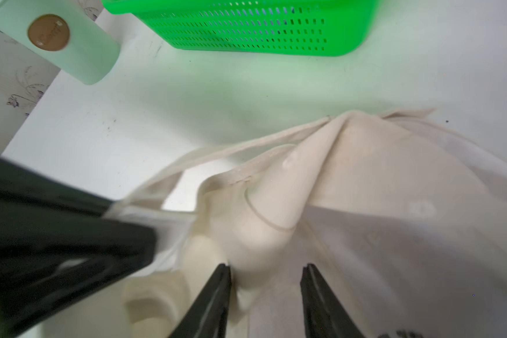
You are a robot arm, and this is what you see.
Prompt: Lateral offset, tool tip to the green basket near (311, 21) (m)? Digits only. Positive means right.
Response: 0.043

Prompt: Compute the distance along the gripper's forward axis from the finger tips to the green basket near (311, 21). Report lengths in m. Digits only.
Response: 0.152

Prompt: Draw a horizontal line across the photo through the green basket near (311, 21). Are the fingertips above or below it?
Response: below

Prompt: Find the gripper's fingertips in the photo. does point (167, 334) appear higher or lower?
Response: lower

